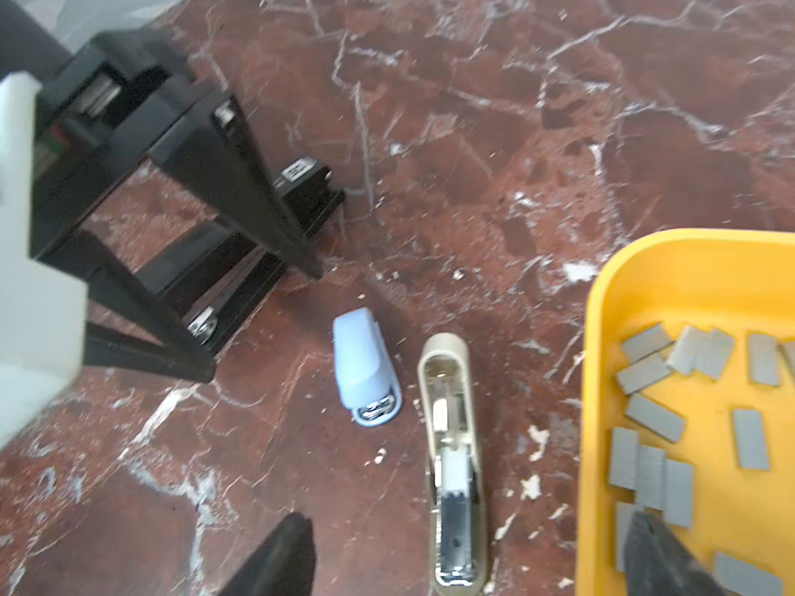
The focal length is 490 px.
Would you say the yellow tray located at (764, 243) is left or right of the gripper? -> right
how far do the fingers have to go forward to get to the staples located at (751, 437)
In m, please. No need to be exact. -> approx. 0.11 meters
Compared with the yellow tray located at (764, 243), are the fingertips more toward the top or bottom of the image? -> bottom
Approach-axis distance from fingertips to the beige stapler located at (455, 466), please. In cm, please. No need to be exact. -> approx. 11 centimeters
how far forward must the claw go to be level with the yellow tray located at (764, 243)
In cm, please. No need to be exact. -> approx. 15 centimeters
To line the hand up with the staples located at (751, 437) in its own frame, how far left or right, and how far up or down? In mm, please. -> 144 millimeters to the right, 95 millimeters down
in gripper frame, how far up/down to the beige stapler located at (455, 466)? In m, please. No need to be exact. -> 0.11 meters down
